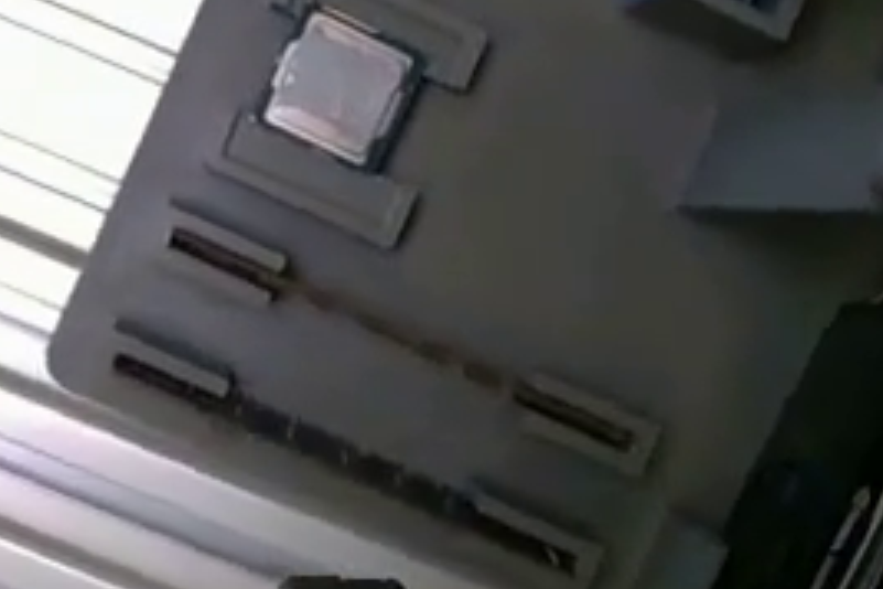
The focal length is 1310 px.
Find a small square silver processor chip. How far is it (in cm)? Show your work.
Pixel: (338, 84)
Edges: (283, 60), (398, 118)
Apparent span = √((398 − 283)² + (118 − 60)²) = 129 px
True span ≈ 3.5 cm
Depth = focal length × true span ÷ apparent span = 1310 × 3.5 ÷ 129 = 35.5 cm
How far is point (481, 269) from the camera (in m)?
0.364
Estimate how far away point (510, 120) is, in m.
0.363
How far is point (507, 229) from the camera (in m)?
0.364
